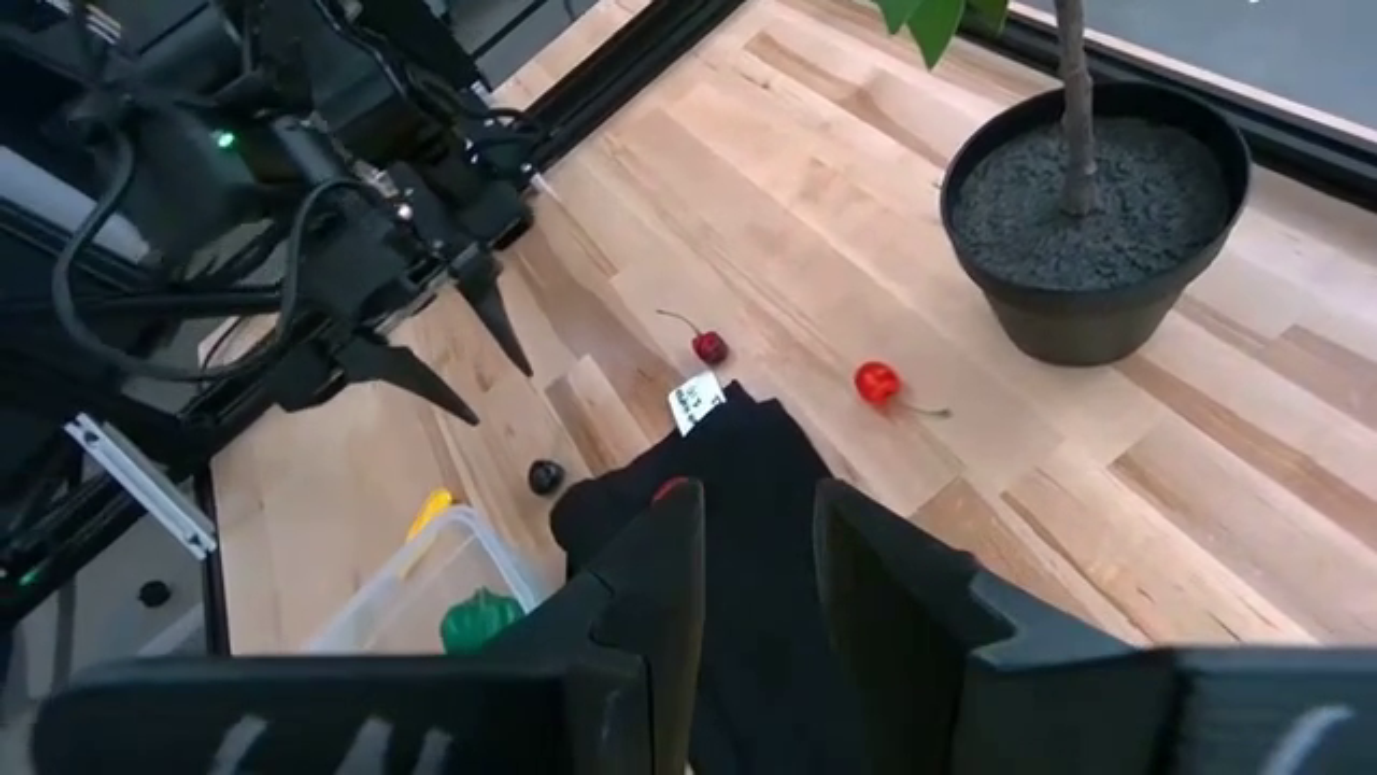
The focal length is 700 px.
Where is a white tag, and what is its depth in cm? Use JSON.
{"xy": [696, 397], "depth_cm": 46.0}
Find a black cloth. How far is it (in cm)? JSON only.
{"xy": [777, 713], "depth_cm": 34.3}
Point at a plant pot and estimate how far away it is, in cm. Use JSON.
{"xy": [1072, 326], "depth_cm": 31.8}
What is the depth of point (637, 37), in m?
0.679
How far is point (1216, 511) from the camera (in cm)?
31.5
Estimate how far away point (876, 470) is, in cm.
38.9
